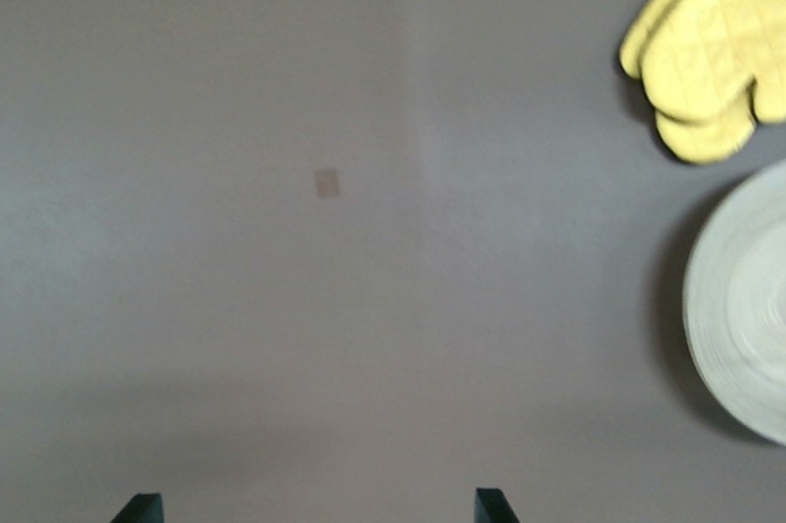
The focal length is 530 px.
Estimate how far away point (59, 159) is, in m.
0.55
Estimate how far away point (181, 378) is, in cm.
56.3
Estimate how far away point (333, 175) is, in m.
0.56
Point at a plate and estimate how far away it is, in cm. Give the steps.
Position in the image: (736, 269)
Edges: (735, 190), (735, 416)
Span in the image = 416 − 190 = 226 px
True span ≈ 22.9 cm
Depth = focal length × true span / span in the image = 530 × 22.9 / 226 = 53.7 cm
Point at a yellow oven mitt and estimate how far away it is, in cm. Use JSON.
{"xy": [706, 44], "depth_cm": 52.4}
